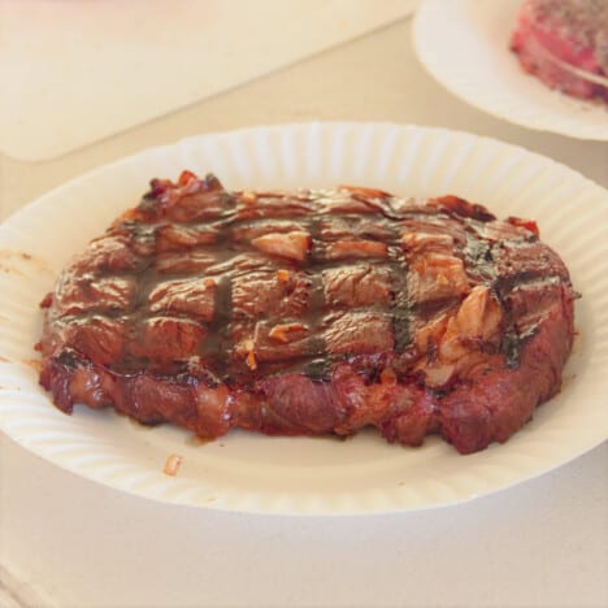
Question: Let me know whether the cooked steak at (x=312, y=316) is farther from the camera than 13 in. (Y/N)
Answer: Y

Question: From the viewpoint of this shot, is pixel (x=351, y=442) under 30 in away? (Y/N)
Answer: Y

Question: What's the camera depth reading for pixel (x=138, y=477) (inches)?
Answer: 17.4 in

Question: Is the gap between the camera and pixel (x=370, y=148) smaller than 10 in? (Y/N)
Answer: N

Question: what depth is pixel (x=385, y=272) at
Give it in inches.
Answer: 18.8 in

